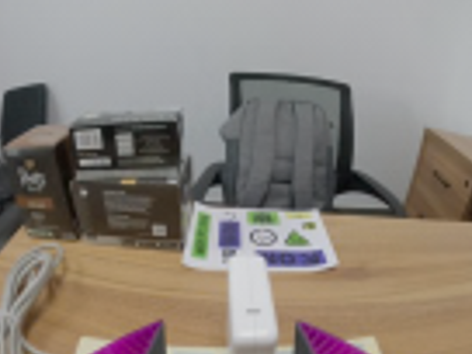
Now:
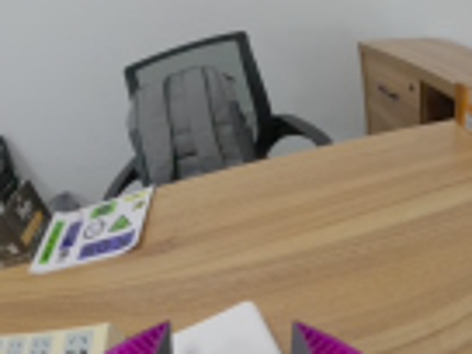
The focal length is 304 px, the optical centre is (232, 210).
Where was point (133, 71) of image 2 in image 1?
[238, 79]
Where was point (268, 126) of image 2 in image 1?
[344, 177]
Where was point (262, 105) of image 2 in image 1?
[345, 157]
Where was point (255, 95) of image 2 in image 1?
[342, 145]
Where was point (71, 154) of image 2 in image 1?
hidden
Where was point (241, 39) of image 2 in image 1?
[344, 91]
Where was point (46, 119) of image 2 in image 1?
[101, 87]
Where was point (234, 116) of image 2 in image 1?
[328, 160]
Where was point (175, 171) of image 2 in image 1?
[267, 193]
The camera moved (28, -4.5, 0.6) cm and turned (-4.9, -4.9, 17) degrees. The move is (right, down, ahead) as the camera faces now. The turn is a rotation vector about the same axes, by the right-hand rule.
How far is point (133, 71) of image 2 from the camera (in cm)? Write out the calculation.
In image 1: (238, 79)
Lens distortion: too large to triangulate
Depth by eye ≈ 86.1 cm
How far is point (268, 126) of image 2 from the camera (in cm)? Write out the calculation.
In image 1: (344, 177)
Lens distortion: too large to triangulate
Depth by eye ≈ 90.6 cm
